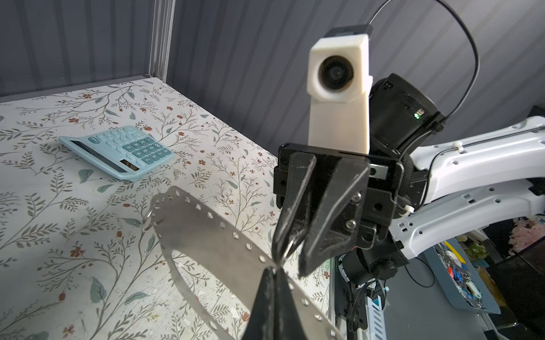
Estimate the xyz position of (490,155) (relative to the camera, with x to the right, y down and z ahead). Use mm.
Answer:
(284, -17, 249)

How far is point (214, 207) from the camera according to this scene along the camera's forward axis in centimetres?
40.6

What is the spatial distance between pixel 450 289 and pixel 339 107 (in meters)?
0.727

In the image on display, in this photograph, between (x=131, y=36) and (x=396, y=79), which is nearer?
(x=396, y=79)

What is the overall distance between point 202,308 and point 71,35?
595mm

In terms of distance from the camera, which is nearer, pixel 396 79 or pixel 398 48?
pixel 396 79

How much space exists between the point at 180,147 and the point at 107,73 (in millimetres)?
314

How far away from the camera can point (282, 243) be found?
0.109 m

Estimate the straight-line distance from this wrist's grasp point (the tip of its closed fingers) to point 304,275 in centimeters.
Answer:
2.0

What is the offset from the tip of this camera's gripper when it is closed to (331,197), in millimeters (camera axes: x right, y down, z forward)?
(39, -34, 29)

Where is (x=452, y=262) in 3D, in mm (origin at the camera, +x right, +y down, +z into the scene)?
(605, 291, 645)

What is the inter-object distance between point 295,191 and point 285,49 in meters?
0.531

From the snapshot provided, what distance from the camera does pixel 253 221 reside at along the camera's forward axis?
1.401 ft

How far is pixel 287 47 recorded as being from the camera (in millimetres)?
538

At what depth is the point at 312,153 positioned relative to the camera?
161 millimetres

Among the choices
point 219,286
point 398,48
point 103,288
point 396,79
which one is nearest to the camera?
point 396,79

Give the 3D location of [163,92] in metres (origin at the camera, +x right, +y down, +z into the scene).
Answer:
(-0.340, -0.227, 0.596)

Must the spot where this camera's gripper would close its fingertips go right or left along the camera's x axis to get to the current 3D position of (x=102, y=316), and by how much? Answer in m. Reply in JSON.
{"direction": "left", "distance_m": 0.205}

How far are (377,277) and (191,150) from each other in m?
0.486

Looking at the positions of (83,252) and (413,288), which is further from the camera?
(413,288)

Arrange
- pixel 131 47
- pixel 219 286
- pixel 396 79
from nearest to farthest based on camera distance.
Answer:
pixel 396 79 < pixel 219 286 < pixel 131 47

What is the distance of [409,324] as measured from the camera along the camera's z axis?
0.433 metres

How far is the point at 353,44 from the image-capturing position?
112mm

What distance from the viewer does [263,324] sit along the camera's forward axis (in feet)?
0.206

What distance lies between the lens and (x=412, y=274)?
0.562m

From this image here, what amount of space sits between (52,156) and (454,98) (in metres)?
0.868

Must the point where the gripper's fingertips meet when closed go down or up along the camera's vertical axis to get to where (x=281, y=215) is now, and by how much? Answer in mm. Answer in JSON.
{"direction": "up", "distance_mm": 25}
